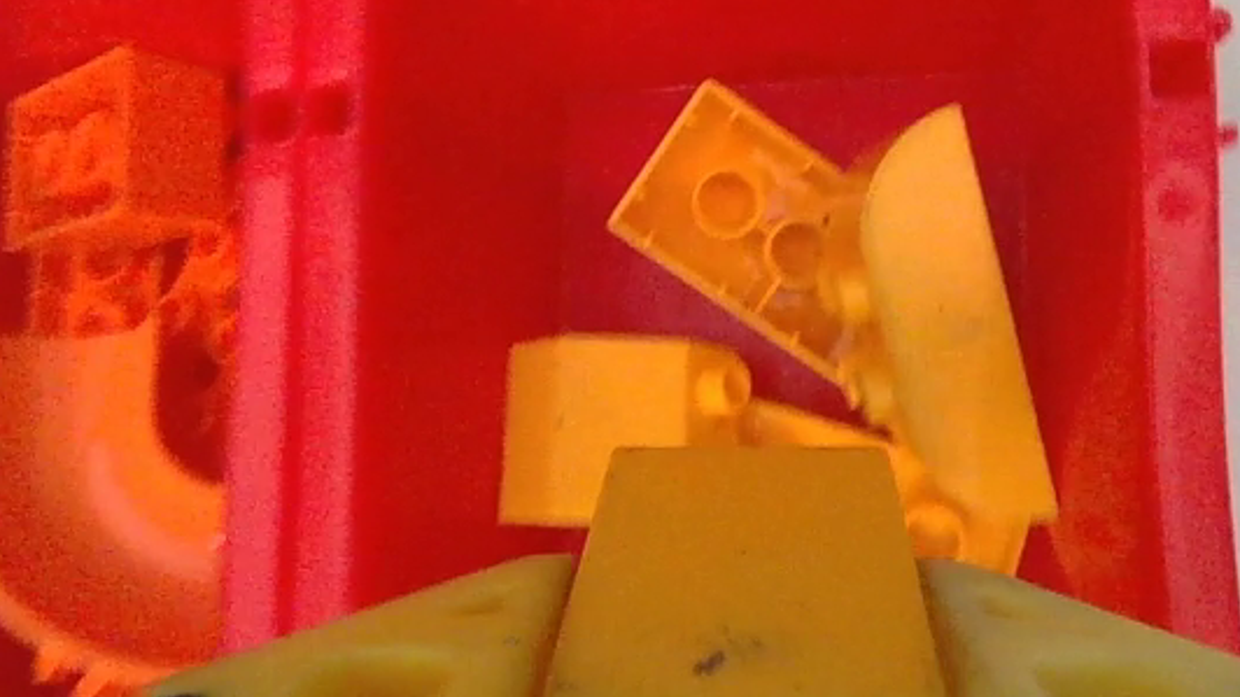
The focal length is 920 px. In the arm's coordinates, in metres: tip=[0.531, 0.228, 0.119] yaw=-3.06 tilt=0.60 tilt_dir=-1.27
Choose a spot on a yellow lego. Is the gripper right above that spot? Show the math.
Yellow lego: pixel (740, 581)
Where the gripper would land: (747, 602)
Offset right in the image ≈ 0.001 m
Offset up in the image ≈ 0.005 m
Image right, in the arm's axes = (cos(yaw), sin(yaw)) = (cos(-3.06), sin(-3.06)) = (-0.997, -0.082)
Image up, in the arm's axes = (-sin(yaw), cos(yaw)) = (0.082, -0.997)
Move = offset right × image right + offset up × image up = 0.001 × (-0.997, -0.082) + 0.005 × (0.082, -0.997) = (-0.001, -0.005) m
Target = tip + move = (0.531, 0.228) + (-0.001, -0.005) = (0.530, 0.223) m
Length of the move = √((-0.001)² + (-0.005)²) = 0.005 m
Lined up (within 0.02 m)? 0.005 < 0.02, so yes
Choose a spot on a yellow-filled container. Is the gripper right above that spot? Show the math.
Yellow-filled container: pixel (1136, 182)
Where the gripper would land: (747, 602)
Offset right in the image ≈ 0.045 m
Offset up in the image ≈ 0.047 m
Image right, in the arm's axes = (cos(yaw), sin(yaw)) = (cos(-3.06), sin(-3.06)) = (-0.997, -0.082)
Image up, in the arm's axes = (-sin(yaw), cos(yaw)) = (0.082, -0.997)
Move = offset right × image right + offset up × image up = 0.045 × (-0.997, -0.082) + 0.047 × (0.082, -0.997) = (-0.041, -0.051) m
Target = tip + move = (0.531, 0.228) + (-0.041, -0.051) = (0.490, 0.177) m
Length of the move = √((-0.041)² + (-0.051)²) = 0.065 m
Lined up (within 0.02 m)? 0.065 ≥ 0.02, so no
